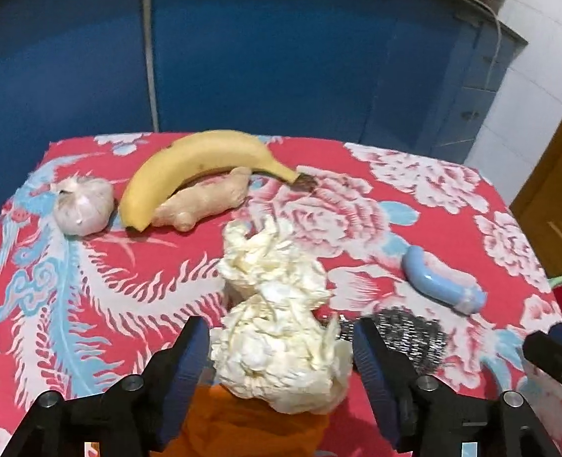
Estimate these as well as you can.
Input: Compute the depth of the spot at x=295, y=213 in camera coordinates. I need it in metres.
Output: ~0.246 m.
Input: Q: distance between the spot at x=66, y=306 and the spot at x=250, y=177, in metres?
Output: ~0.187 m.
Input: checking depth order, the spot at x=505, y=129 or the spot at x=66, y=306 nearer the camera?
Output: The spot at x=66, y=306.
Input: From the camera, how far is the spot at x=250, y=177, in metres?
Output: ~0.271 m.
